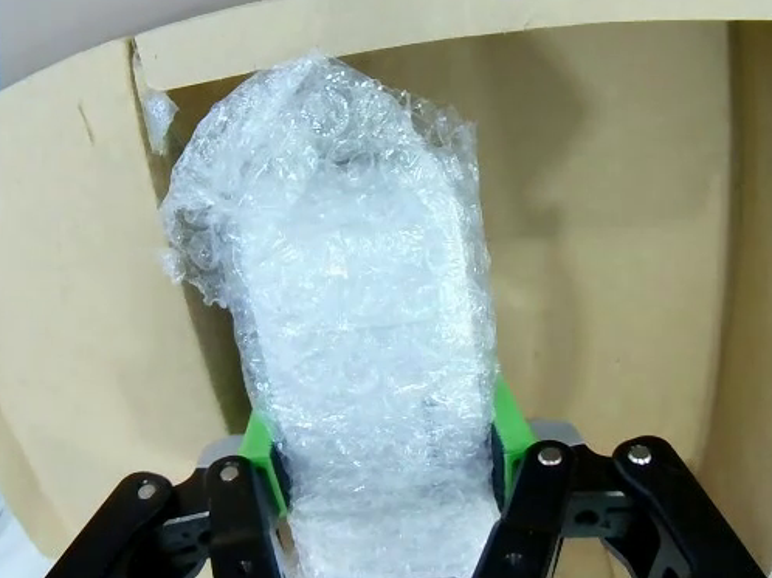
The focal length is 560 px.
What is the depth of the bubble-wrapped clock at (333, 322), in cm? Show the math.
Real span ≈ 5.4 cm
Edges: (236, 333), (490, 305)
Span in pixels = √((490 - 236)² + (333 - 305)²) = 256 px
Distance from the camera = focal length · real span / span in pixels = 560 · 5.4 / 256 = 11.8 cm
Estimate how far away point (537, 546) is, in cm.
7.8
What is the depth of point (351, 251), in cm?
10.7
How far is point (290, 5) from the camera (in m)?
0.104
